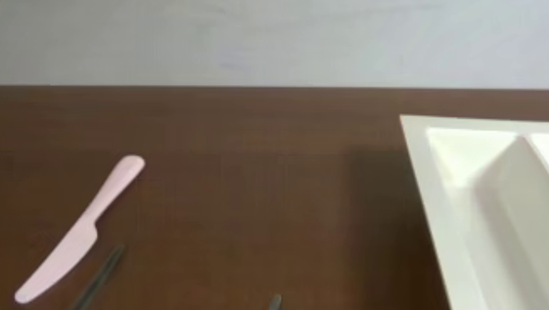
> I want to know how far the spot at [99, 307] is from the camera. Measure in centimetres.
32.4 centimetres
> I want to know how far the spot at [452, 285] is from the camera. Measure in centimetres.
27.9 centimetres
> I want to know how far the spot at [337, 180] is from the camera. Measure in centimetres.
45.5 centimetres
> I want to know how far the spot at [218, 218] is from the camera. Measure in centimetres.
40.5 centimetres
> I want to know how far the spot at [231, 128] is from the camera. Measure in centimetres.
53.0 centimetres
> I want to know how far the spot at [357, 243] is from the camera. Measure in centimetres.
38.3 centimetres
